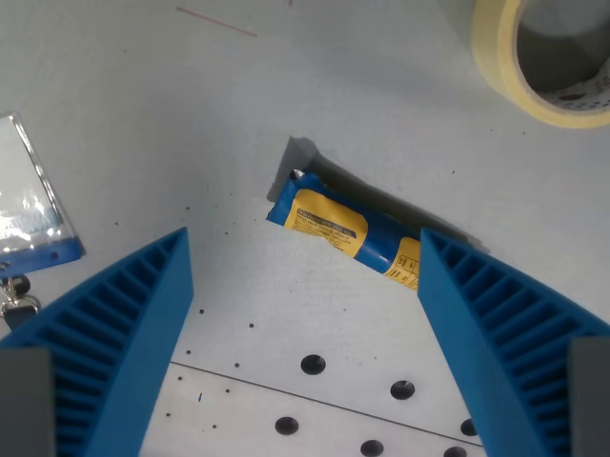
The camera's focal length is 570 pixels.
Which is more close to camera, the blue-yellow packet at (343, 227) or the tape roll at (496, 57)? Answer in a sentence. Comparing the blue-yellow packet at (343, 227) with the tape roll at (496, 57), the nearer to the camera is the tape roll.
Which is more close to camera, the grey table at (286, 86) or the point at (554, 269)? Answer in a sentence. Comparing the grey table at (286, 86) with the point at (554, 269), the nearer to the camera is the grey table at (286, 86).
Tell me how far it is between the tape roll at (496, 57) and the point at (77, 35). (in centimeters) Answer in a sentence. The straight-line distance between the tape roll at (496, 57) and the point at (77, 35) is 22.6 centimeters.
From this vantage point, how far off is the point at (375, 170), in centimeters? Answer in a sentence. The point at (375, 170) is at a depth of 35.9 centimeters.
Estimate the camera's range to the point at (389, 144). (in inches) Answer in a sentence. The point at (389, 144) lies at roughly 13.8 inches from the camera.
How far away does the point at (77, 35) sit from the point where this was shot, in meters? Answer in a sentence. In camera coordinates, the point at (77, 35) has a depth of 0.323 meters.
